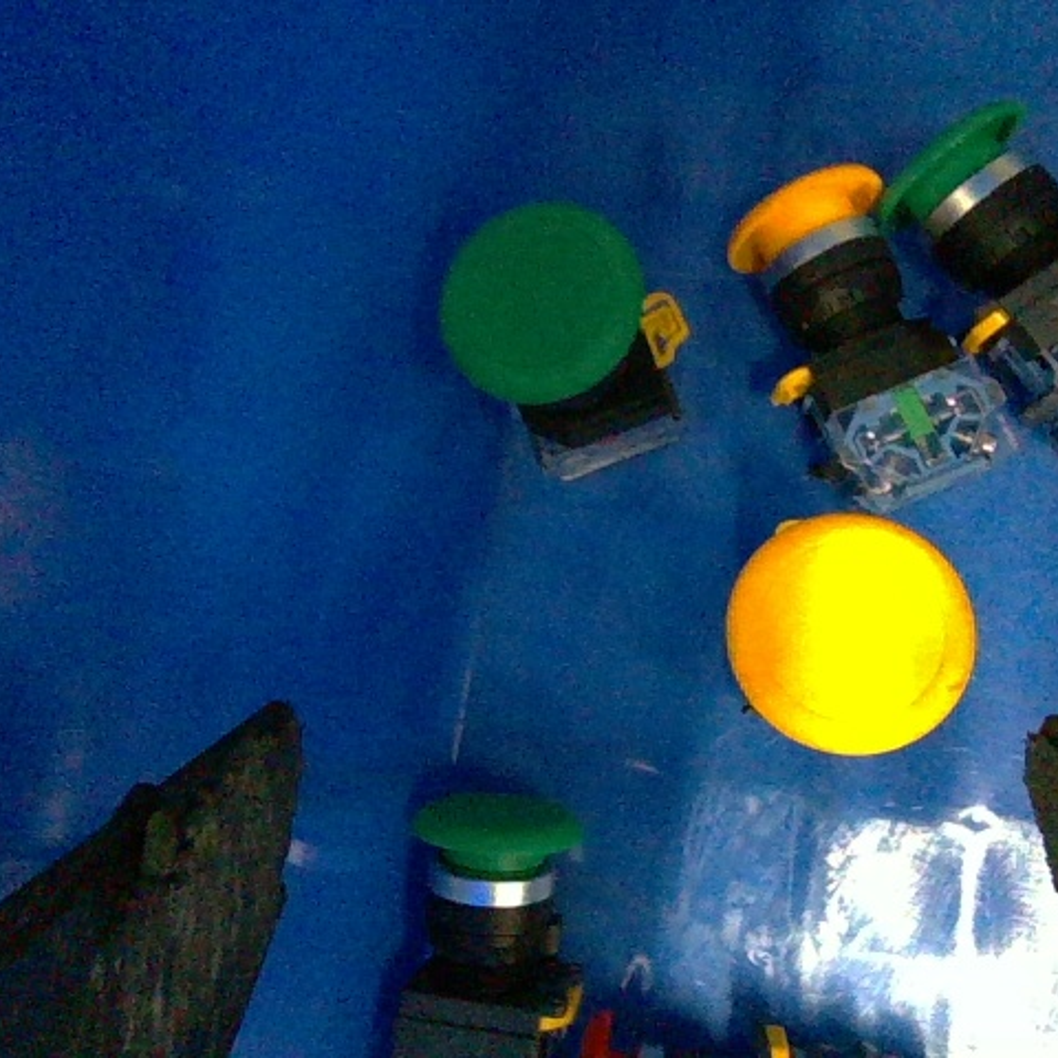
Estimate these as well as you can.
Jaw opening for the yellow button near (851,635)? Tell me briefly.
I'd say 3.9 centimetres.

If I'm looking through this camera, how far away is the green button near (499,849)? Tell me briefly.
Depth: 18.2 centimetres.

